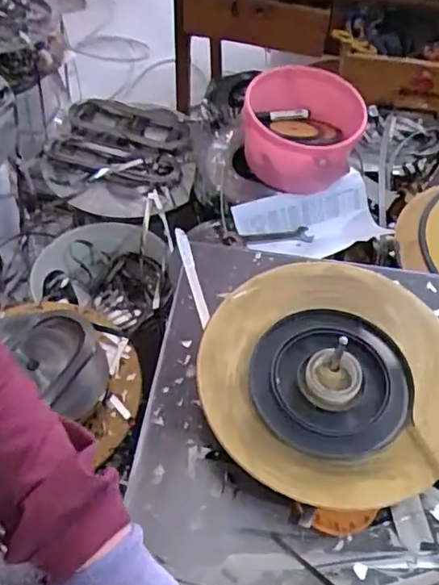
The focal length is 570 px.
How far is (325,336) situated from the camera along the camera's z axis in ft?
2.04

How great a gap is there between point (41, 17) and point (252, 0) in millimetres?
599

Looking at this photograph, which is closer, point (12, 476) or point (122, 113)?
point (12, 476)

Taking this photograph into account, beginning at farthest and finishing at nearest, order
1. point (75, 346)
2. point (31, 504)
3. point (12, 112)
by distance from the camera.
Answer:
1. point (12, 112)
2. point (75, 346)
3. point (31, 504)

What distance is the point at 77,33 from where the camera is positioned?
7.060ft

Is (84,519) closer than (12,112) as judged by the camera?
Yes

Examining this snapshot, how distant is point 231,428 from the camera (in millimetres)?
582

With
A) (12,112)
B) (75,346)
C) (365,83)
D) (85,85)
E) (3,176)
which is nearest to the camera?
(75,346)

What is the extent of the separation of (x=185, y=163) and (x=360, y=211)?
1.467 feet

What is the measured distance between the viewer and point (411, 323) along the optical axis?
64.4cm

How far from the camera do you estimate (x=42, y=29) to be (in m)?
1.50

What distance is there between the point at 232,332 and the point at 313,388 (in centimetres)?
11.2

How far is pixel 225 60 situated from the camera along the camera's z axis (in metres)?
1.90

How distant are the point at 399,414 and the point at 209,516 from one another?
218 millimetres

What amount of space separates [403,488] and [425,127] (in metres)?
0.88

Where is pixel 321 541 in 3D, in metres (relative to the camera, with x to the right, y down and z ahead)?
(0.099, 0.242, 0.551)

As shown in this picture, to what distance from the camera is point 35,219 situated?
171.7 centimetres

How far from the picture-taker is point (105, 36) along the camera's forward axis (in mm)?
2074

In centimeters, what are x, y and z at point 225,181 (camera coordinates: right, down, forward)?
(1.2, -20.5, 106.8)

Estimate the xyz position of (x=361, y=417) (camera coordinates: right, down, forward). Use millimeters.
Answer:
(143, 126, 569)

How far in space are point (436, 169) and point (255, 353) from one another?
770mm

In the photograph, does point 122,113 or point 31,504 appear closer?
point 31,504

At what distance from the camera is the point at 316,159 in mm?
1000
